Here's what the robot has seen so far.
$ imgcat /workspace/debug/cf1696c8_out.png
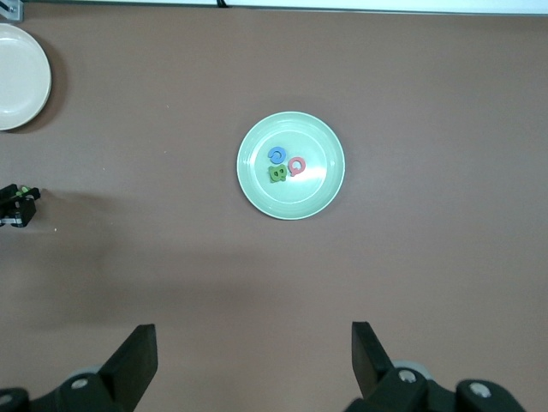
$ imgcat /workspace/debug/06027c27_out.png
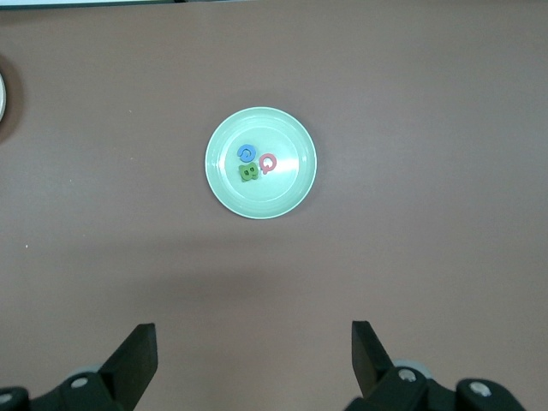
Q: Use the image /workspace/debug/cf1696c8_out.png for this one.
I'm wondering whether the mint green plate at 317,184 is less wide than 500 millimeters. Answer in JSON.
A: {"value": true}
